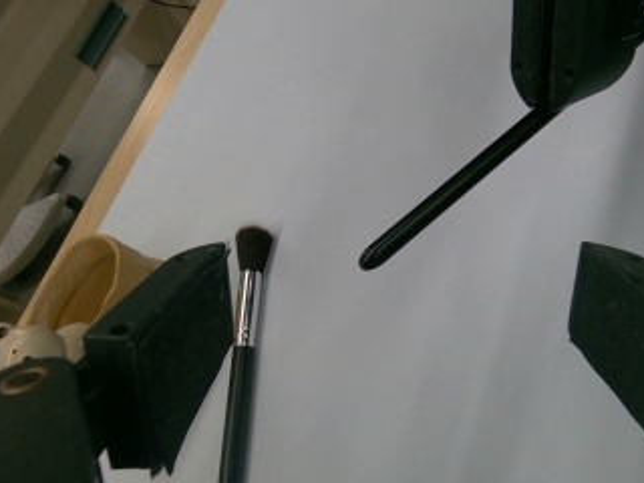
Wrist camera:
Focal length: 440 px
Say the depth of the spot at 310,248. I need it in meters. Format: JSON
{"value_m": 0.265}
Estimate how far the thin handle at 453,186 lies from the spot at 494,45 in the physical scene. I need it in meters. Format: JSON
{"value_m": 0.202}
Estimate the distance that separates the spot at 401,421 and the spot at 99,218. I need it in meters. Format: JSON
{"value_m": 0.384}
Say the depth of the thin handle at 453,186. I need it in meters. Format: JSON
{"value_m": 0.094}
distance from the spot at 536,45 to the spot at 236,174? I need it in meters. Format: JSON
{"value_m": 0.252}
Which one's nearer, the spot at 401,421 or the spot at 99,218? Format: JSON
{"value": "spot at 401,421"}
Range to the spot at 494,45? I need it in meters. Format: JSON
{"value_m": 0.250}
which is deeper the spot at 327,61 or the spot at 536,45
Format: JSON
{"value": "spot at 327,61"}
